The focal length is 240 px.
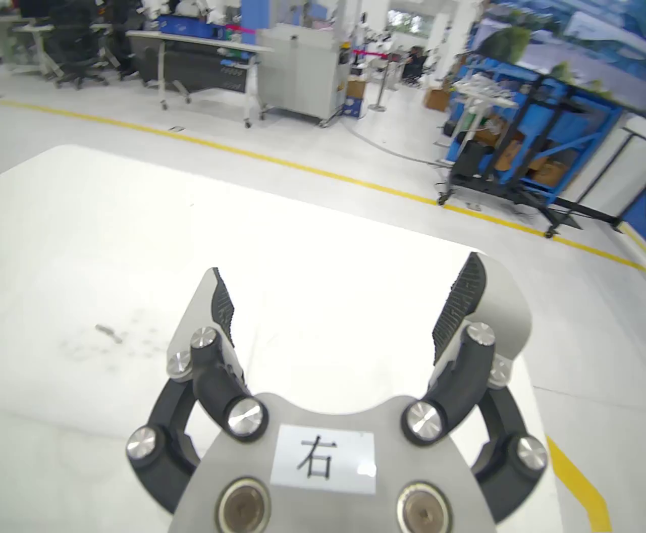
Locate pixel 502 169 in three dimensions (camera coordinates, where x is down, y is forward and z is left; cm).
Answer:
(-82.0, 223.1, -167.7)

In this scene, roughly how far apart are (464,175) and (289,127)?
2.143 metres

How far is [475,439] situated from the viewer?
0.249 m

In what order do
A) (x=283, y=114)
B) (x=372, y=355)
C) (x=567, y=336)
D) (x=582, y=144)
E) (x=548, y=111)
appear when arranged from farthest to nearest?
(x=283, y=114)
(x=582, y=144)
(x=548, y=111)
(x=567, y=336)
(x=372, y=355)

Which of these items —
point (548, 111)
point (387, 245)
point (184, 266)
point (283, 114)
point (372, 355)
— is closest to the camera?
point (372, 355)

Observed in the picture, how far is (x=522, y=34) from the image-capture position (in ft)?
4.564

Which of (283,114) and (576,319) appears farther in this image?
(283,114)

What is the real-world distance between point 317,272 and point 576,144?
301.8cm

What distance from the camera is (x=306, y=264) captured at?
15.46 inches

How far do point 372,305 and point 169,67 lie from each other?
11.912ft

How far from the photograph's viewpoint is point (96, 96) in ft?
9.909

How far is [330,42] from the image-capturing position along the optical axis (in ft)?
8.008

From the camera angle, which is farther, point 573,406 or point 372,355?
point 573,406

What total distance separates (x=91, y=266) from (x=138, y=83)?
5.238m

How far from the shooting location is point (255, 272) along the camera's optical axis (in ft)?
1.196

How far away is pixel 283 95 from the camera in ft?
9.369

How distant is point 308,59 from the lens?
2.555 metres

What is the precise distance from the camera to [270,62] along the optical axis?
8.645ft

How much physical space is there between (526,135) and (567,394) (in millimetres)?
2127

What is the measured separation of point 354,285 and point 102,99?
468.4cm

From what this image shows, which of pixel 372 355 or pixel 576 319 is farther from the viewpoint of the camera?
pixel 576 319

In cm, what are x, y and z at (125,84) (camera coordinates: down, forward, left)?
(-278.6, 352.4, 333.0)

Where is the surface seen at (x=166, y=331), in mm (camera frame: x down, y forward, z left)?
(93, 279, 197)
